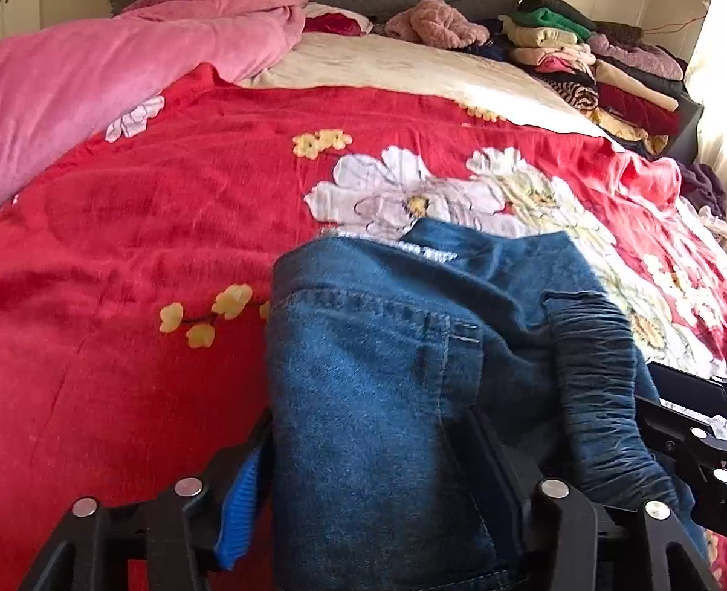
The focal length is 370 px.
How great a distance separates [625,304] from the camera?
229 mm

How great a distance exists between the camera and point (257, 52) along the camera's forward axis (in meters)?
0.574

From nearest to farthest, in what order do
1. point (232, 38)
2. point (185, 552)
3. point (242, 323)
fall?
point (185, 552)
point (242, 323)
point (232, 38)

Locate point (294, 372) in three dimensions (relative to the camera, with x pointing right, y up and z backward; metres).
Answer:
(-0.021, -0.023, -0.108)

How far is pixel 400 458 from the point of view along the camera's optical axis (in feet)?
0.306

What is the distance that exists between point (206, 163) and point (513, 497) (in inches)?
10.00

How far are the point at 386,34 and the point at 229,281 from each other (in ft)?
5.392

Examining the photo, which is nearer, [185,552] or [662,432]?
[185,552]

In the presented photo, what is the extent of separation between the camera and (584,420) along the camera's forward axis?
100 millimetres

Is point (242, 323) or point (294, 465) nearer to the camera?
point (294, 465)

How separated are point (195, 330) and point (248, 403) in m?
0.049

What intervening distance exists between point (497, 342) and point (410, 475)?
0.060 m

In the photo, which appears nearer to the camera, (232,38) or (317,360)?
(317,360)

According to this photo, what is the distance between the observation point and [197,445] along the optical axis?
12.8 centimetres

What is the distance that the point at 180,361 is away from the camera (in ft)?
0.507

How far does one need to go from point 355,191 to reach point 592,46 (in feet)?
5.766

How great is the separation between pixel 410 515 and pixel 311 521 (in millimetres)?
25

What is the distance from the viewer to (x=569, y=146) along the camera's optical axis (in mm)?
376

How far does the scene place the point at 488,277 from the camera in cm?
17.1

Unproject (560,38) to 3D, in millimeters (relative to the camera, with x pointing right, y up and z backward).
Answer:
(845, 1152, -1172)

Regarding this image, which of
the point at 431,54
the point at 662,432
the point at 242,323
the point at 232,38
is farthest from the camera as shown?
the point at 431,54

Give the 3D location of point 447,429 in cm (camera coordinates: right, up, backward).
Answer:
(2.6, -4.1, -10.6)

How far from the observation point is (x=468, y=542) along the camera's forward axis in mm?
77
